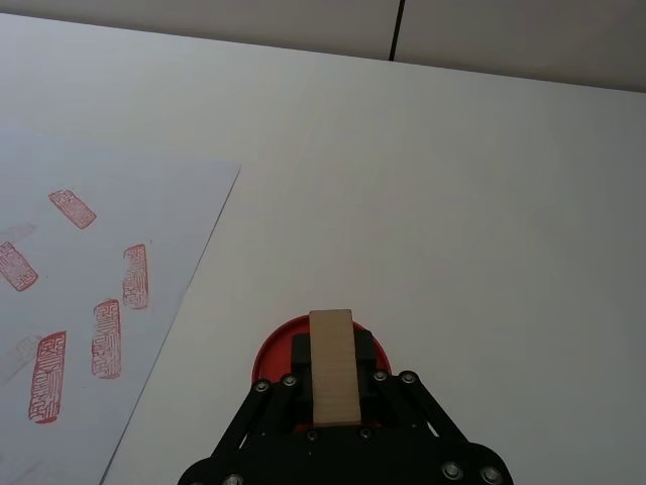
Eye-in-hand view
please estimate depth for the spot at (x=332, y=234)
About 24.9cm.
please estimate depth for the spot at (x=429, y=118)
About 33.0cm.
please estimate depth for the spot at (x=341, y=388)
About 16.0cm.
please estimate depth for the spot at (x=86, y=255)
About 22.1cm.
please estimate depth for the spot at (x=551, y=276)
About 24.9cm.
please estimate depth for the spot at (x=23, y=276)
About 20.9cm.
